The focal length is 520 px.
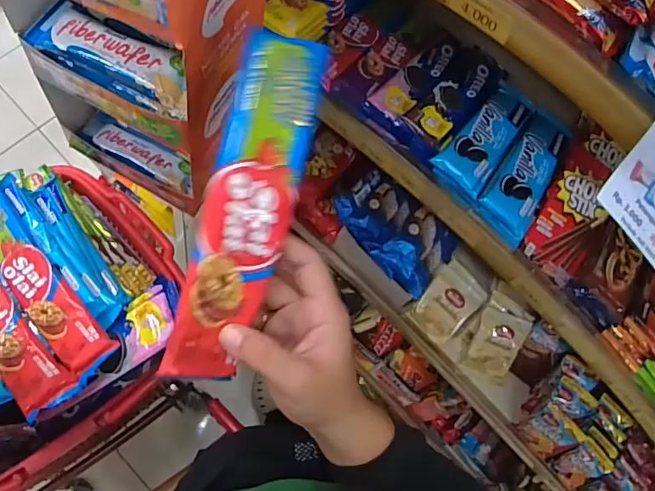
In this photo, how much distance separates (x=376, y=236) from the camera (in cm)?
64.2

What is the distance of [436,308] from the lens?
0.686 metres

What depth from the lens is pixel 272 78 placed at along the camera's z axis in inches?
10.12

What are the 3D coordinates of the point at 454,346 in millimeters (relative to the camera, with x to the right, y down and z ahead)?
(184, 139, 703)

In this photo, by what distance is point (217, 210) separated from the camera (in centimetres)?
25.8

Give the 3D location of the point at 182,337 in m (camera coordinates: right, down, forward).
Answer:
(-0.075, 0.050, 0.266)

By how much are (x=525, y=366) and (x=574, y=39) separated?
497mm

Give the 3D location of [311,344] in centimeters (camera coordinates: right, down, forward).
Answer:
(-0.7, 5.5, 28.8)

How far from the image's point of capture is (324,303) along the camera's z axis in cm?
28.9

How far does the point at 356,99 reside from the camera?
515mm

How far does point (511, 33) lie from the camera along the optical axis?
0.338m

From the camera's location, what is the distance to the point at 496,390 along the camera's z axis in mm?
683

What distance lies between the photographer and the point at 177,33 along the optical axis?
9.02 inches
